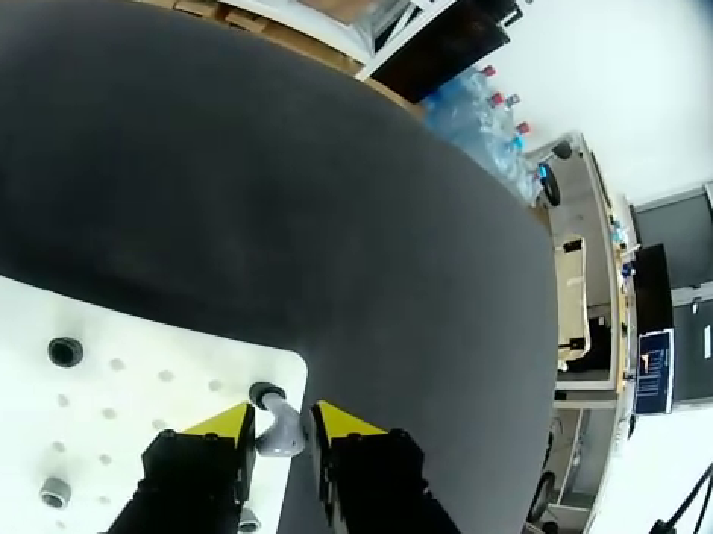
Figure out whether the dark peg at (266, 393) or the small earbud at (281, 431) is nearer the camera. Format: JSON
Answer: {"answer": "small earbud"}
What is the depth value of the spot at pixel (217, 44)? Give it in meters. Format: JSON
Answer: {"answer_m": 0.142}
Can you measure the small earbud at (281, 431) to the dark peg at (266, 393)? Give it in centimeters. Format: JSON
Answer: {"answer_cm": 2.3}
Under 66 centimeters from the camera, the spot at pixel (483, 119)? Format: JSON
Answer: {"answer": false}
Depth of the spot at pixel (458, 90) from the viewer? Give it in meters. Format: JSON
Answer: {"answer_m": 1.367}
